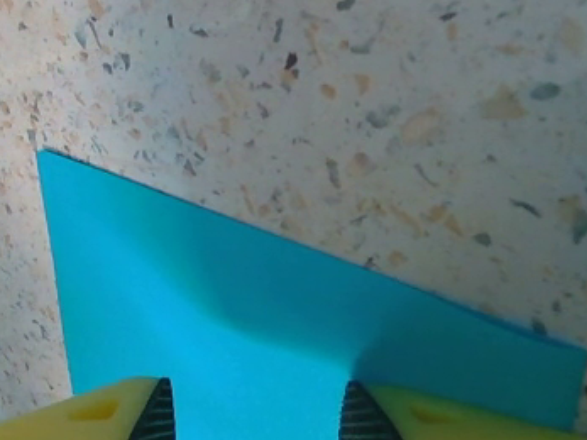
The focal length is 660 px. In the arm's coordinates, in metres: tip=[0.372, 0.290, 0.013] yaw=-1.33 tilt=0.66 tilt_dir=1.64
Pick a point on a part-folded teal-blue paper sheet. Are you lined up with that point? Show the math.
Part-folded teal-blue paper sheet: pixel (259, 324)
Where the gripper would land if it went straight down: (291, 384)
Gap right in the image ~ -0.006 m
Gap up in the image ~ 0.008 m
Image right, in the arm's axes = (cos(yaw), sin(yaw)) = (cos(-1.33), sin(-1.33)) = (0.238, -0.971)
Image up, in the arm's axes = (-sin(yaw), cos(yaw)) = (0.971, 0.238)
Move = gap right * image right + gap up * image up = -0.006 * (0.238, -0.971) + 0.008 * (0.971, 0.238) = (0.006, 0.008) m
Goal = tip + move = (0.372, 0.290) + (0.006, 0.008) = (0.378, 0.298) m
Length of the move = sqrt(0.006**2 + 0.008**2) = 0.010 m
Lined up (within 0.02 m)? 0.010 < 0.02, so yes
